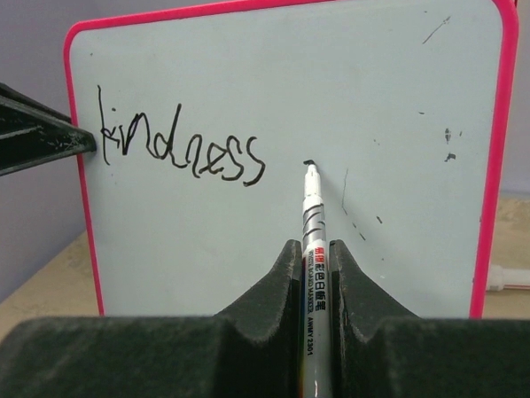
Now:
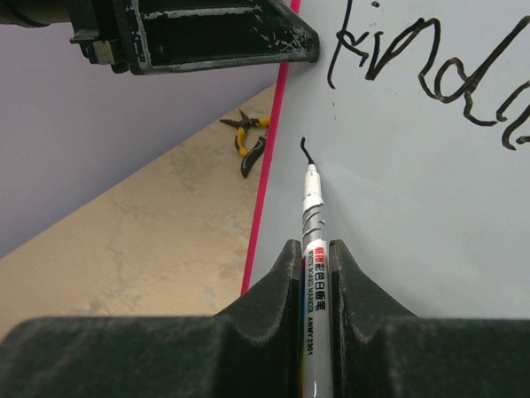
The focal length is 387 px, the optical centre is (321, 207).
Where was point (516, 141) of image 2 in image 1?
[198, 172]
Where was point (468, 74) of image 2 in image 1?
[166, 140]
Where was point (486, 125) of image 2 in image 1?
[184, 167]
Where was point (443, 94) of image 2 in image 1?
[160, 154]
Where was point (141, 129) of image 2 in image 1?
[33, 235]
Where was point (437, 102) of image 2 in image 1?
[159, 160]
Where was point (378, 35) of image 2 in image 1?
[120, 127]
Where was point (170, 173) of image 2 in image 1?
[68, 266]
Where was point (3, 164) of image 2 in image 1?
out of view
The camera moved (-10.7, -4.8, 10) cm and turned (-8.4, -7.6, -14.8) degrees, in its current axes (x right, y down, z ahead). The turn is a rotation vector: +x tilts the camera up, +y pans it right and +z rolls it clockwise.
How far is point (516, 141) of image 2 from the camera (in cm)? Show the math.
Match in image 1: (198, 172)
Lens distortion: small
With the camera's turn undone = (198, 172) rotated by (8.4, 7.6, 14.8) degrees = (269, 92)
Shift in x = 269 - 516 = -247 px
Pixels from centre = 269 - 321 = -52 px
Depth = (focal length * move right - pixels from centre * move ahead) / shift = (387 * (-10.7) - (-52) * 10) / (-247) = (-4140.9 - (-520)) / (-247) = -3620.9 / (-247) = 14.7 cm
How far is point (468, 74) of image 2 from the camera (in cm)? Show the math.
Match in image 1: (166, 140)
Lens distortion: small
With the camera's turn undone = (166, 140) rotated by (8.4, 7.6, 14.8) degrees = (246, 53)
Shift in x = 246 - 468 = -222 px
Pixels from centre = 246 - 321 = -75 px
Depth = (focal length * move right - pixels from centre * move ahead) / shift = (387 * (-10.7) - (-75) * 10) / (-222) = (-4140.9 - (-750)) / (-222) = -3390.9 / (-222) = 15.3 cm
